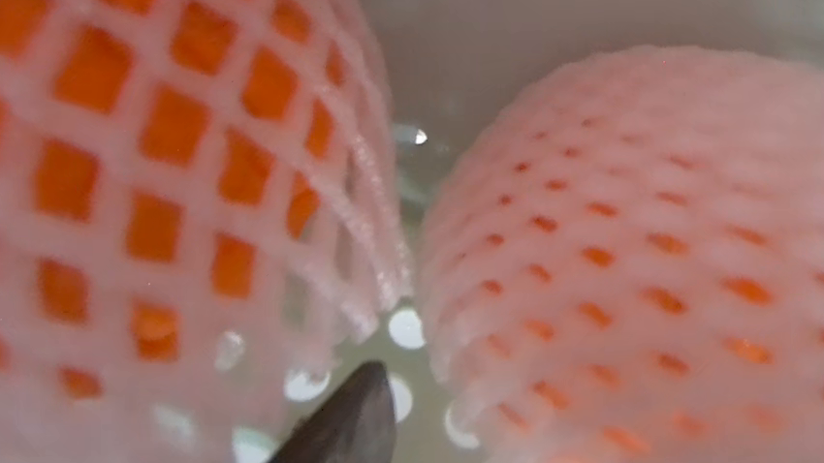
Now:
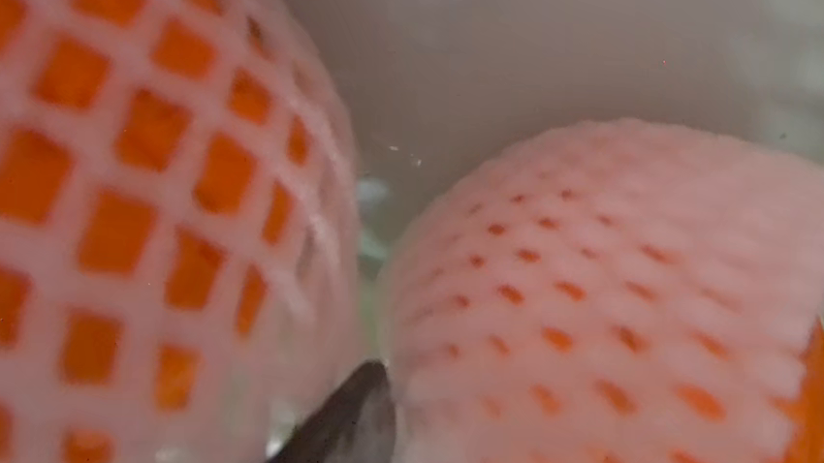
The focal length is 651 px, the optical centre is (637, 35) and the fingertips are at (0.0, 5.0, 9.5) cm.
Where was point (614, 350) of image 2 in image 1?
[654, 256]
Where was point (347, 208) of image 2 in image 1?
[384, 140]
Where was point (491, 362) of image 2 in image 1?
[528, 277]
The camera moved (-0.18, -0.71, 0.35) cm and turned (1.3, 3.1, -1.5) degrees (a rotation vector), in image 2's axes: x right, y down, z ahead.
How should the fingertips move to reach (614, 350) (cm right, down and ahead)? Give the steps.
In image 1: (654, 256)
Lens distortion: small
With the camera's turn undone = (654, 256) rotated by (-1.3, -3.1, 1.5) degrees = (613, 273)
Disparity in y = 273 - 350 = -77 px
Pixels from centre = 273 - 35 = 238 px
Depth = (focal length · move down - pixels from centre · move ahead) / disparity = (651 · (-0.71) - 238 · 0.35) / (-77) = (-462.21 - 83.3) / (-77) = -545.51 / (-77) = 7.1 cm
Right of the camera ≈ -0.3 cm
Down from the camera ≈ 3.2 cm
From the fingertips = (right, down, depth) - fingertips = (-0.3, 3.2, 7.1) - (0.0, 5.0, 9.5) = (-0.3, -1.8, -2.4) cm
Between the fingers? no
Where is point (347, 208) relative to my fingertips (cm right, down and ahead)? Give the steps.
In image 1: (384, 140)
Lens distortion: small
With the camera's turn undone = (384, 140) rotated by (-1.3, -3.1, 1.5) degrees = (339, 151)
Disparity in y = 151 - 208 = -57 px
Pixels from centre = 151 - 35 = 116 px
Depth = (focal length · move down - pixels from centre · move ahead) / disparity = (651 · (-0.71) - 116 · 0.35) / (-57) = (-462.21 - 40.6) / (-57) = -502.81 / (-57) = 8.8 cm
Right of the camera = (x - centre x) · depth / focal length = (347 - 637) · 8.8 / 651 = -3.9 cm
Down from the camera = (y - centre y) · depth / focal length = (208 - 35) · 8.8 / 651 = 2.3 cm
From the fingertips = (right, down, depth) - fingertips = (-3.9, 2.3, 8.8) - (0.0, 5.0, 9.5) = (-3.9, -2.7, -0.7) cm
Between the fingers? no
